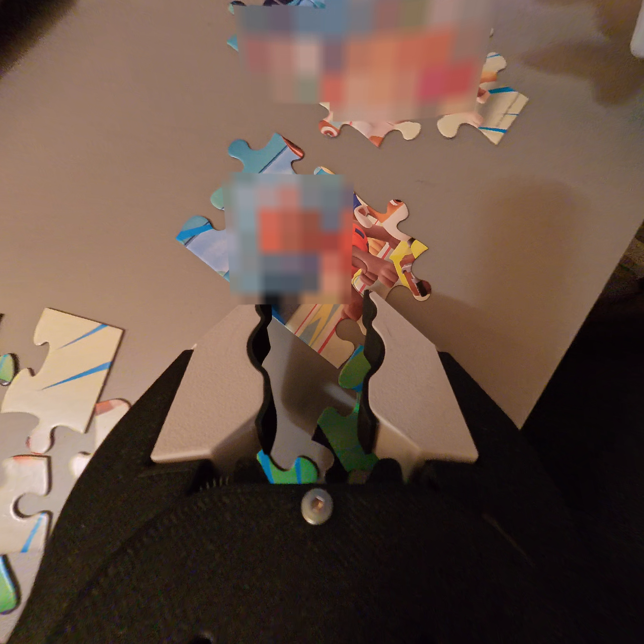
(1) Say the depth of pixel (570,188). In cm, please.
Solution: approx. 16.7 cm
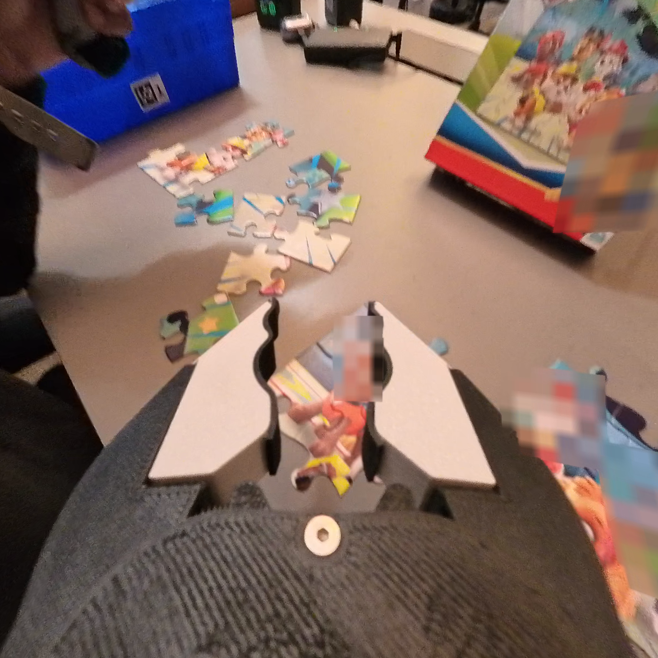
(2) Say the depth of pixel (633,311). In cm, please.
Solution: approx. 24.3 cm
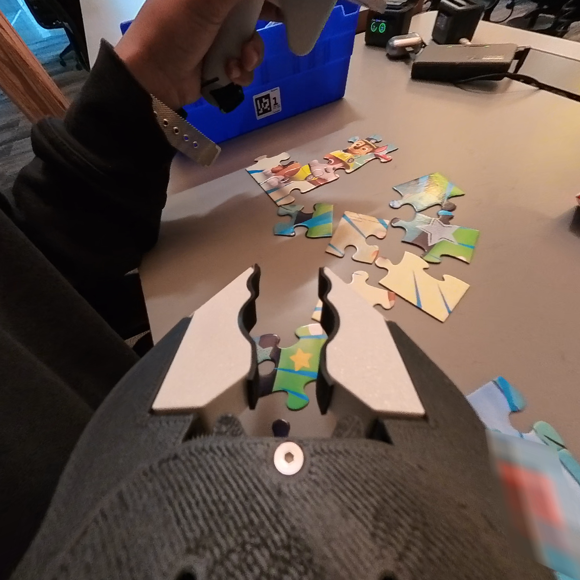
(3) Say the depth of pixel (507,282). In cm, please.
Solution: approx. 19.9 cm
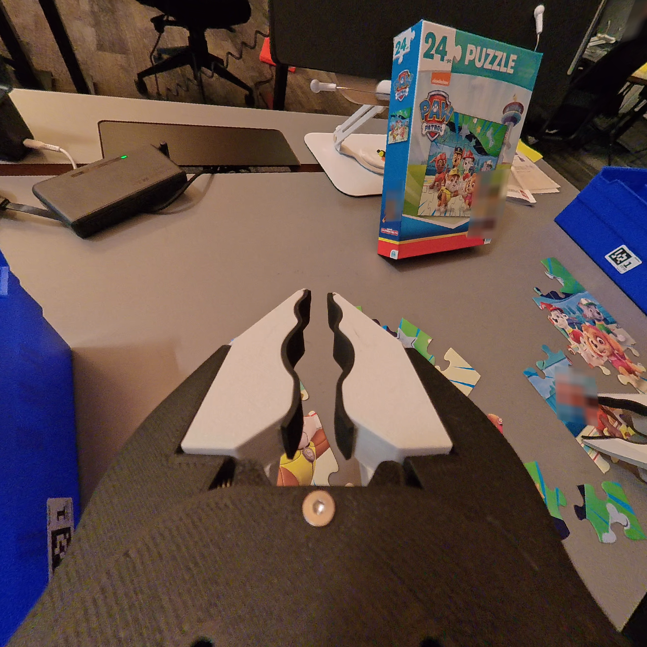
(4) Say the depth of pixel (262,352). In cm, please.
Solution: approx. 9.4 cm
